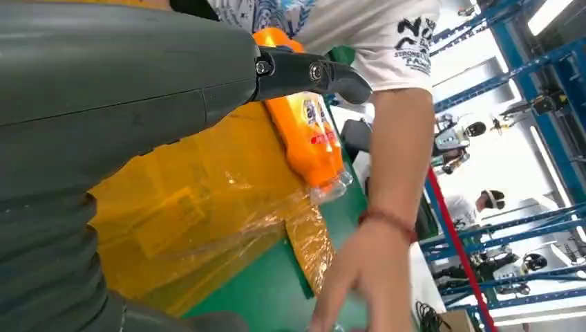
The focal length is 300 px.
Of point (103, 224) and point (438, 154), the camera is farther from point (438, 154).
Going straight from point (438, 154) to point (103, 224) covers 4.64 metres.
